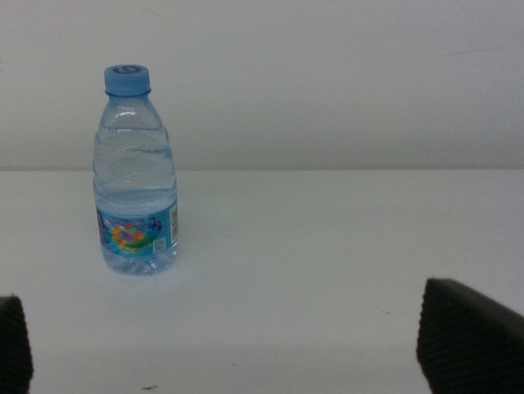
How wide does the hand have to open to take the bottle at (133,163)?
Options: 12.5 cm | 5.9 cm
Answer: 5.9 cm
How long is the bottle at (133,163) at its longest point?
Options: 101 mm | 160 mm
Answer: 160 mm
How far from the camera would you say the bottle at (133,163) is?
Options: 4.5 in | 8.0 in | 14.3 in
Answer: 14.3 in
